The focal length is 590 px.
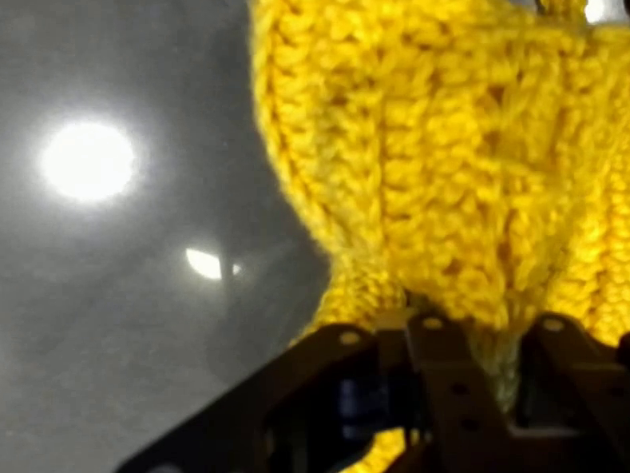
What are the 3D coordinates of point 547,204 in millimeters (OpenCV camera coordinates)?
(53, -7, 131)

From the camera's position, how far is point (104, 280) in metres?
0.21

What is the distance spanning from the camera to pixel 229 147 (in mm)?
201

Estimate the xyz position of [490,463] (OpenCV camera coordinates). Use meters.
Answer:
(0.024, 0.030, 0.077)

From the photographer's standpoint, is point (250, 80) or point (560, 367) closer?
point (560, 367)

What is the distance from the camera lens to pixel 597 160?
0.14 meters

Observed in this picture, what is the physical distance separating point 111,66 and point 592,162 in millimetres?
151

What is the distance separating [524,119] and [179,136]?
0.12 meters

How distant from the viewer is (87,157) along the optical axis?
8.05 inches

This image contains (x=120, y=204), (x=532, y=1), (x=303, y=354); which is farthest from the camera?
(x=120, y=204)

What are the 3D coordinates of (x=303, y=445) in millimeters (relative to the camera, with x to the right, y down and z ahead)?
(-2, 38, 106)

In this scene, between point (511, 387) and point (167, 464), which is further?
point (511, 387)

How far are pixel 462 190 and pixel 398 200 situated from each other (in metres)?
0.01

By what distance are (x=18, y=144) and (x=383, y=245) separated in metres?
0.14

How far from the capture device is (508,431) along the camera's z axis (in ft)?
0.28

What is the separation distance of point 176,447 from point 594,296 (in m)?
0.12

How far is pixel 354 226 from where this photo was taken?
0.473ft

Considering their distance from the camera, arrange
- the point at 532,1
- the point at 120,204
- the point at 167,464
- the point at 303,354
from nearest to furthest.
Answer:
the point at 167,464
the point at 303,354
the point at 532,1
the point at 120,204

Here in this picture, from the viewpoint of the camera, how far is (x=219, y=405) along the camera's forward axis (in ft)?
0.33

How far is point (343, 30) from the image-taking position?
0.14 metres

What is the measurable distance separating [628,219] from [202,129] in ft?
0.44

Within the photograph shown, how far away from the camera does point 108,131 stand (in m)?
0.20
